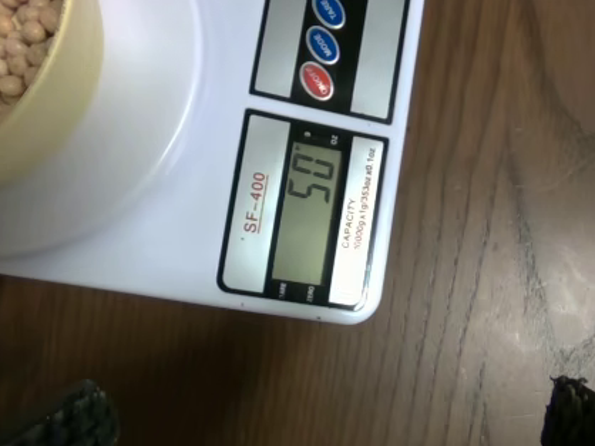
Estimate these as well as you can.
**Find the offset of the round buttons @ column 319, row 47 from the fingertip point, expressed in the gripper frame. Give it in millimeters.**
5 to the left, 63 up and 124 forward

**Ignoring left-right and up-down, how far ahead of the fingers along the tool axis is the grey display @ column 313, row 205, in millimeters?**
94

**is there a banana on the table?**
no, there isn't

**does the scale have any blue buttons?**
yes, the scale has blue buttons.

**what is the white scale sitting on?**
a brown wooden surface

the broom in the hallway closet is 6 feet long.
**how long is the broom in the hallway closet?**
the broom in the hallway closet is 6 feet long.

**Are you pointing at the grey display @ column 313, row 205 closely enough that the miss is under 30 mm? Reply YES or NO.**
YES

